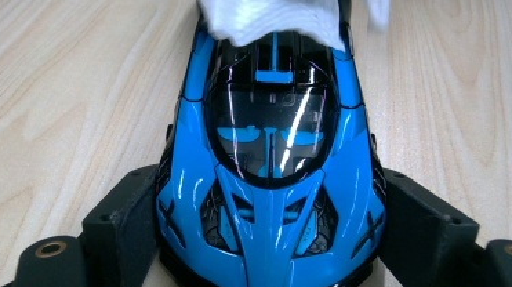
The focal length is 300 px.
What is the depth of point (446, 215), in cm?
6.3
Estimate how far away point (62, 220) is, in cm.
10.6
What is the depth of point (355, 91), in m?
0.087
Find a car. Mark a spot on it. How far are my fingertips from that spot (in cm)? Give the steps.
Where the fingertips would meet: at (261, 184), depth ≈ 11.4 cm
Car: at (271, 182), depth ≈ 7.6 cm
Ahead = object depth − fingertip depth = 7.6 − 11.4 = -3.8 cm
Right of the fingertips ≈ -0.1 cm
Down from the fingertips ≈ -0.3 cm
Distance = √(ahead² + right² + down²) = √((-3.8)² + (-0.1)² + (-0.3)²) = 3.8 cm
